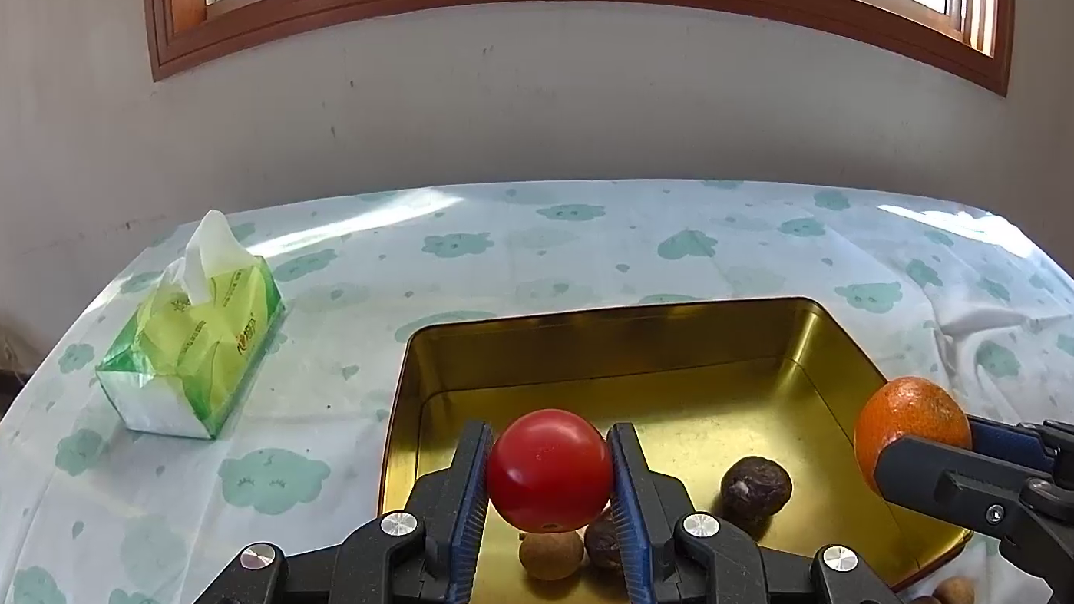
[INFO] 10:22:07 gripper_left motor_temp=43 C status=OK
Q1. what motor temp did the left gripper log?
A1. The left gripper logged a motor temp of 43 C.

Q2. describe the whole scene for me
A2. Two black grippers are working over a table with a cloud-print cloth, one holding a round red fruit and the other an orange one. A gold metal tin below them has some brown, round items in it, and a green tissue pack sits off to the left. Behind the table is a plain wall with wood-framed windows.

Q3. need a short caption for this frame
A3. Two robot grippers hold fruit by a gold tin on a cloth-covered table.

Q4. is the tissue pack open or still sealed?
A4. It's open, with a tissue sticking out of the top.

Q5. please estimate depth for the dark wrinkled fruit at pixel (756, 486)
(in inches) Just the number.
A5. 7.2

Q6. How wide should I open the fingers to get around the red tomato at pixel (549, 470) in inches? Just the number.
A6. 1.2

